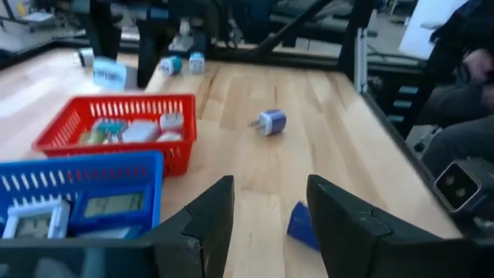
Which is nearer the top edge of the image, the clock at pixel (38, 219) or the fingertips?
The fingertips.
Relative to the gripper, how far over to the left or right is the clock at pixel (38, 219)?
Left by 166 mm.
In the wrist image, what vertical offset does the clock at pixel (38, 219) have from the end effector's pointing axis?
Down by 62 mm.
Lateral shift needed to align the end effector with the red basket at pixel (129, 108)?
Left by 172 mm.
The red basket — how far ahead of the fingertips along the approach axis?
Around 232 mm.
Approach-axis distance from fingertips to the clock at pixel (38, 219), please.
Around 55 mm.
